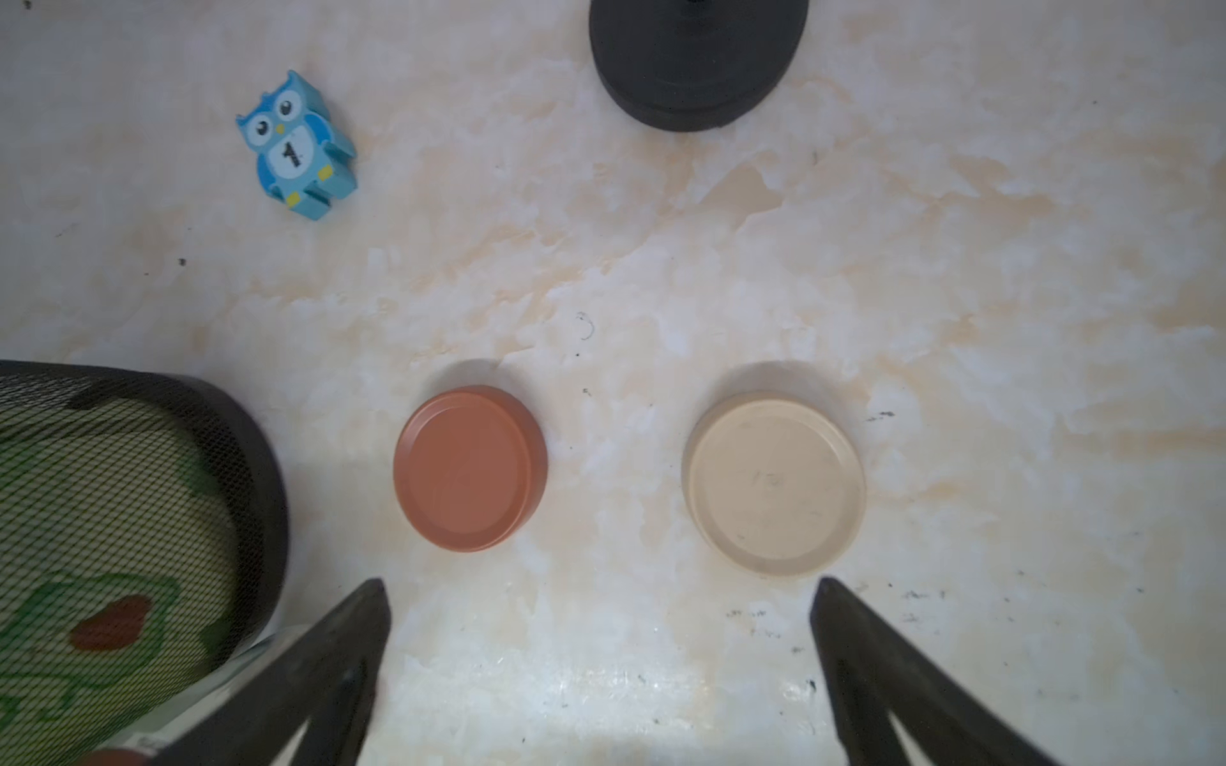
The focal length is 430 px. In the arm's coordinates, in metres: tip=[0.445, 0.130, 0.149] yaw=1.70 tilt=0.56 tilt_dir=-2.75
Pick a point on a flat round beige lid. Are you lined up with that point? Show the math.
Flat round beige lid: pixel (772, 484)
Where the gripper would land: (642, 489)
Offset right in the picture ≈ 0.064 m
Offset up in the picture ≈ 0.007 m
Picture right, in the arm's axes = (cos(yaw), sin(yaw)) = (cos(1.70), sin(1.70)) = (-0.129, 0.992)
Picture up, in the arm's axes = (-sin(yaw), cos(yaw)) = (-0.992, -0.129)
Move = offset right · picture right + offset up · picture up = 0.064 · (-0.129, 0.992) + 0.007 · (-0.992, -0.129) = (-0.015, 0.063) m
Target = tip + move = (0.445, 0.130) + (-0.015, 0.063) = (0.430, 0.193) m
Length of the move = √((-0.015)² + 0.063²) = 0.065 m
Lined up (within 0.02 m)? 0.065 ≥ 0.02, so no
